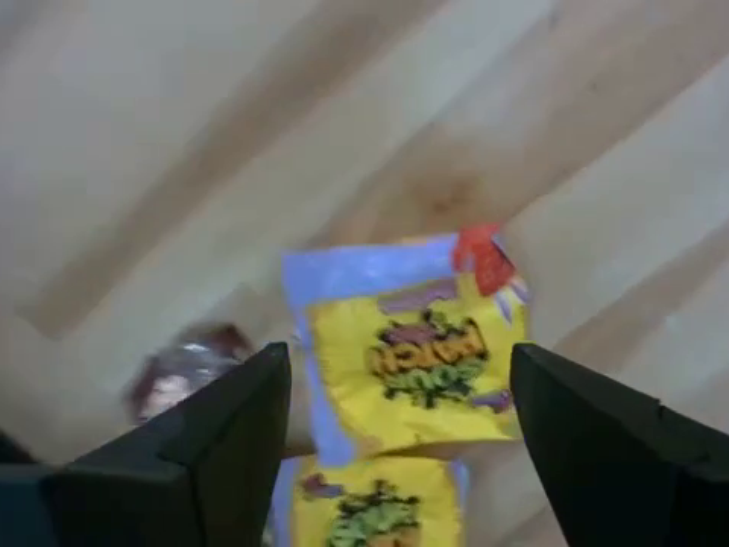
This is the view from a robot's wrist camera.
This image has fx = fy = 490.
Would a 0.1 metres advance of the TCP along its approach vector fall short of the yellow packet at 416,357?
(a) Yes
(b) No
b
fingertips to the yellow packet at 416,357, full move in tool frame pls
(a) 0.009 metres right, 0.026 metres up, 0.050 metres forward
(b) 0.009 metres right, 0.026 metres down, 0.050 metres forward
b
